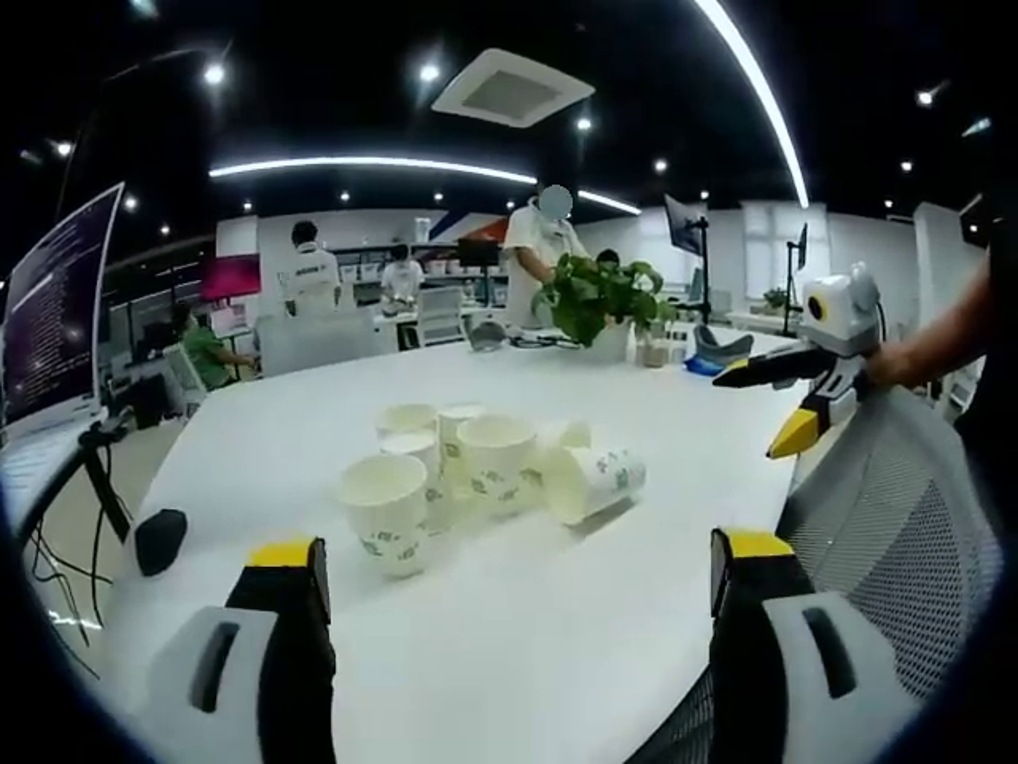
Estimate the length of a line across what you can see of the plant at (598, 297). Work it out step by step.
True size: about 20.2 cm
Edges: (594, 340), (601, 267)
Apparent size = sqrt((601 - 594)^2 + (340 - 267)^2) = 73 px
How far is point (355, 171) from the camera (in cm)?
368.4
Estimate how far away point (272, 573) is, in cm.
6.2
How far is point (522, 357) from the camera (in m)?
1.014
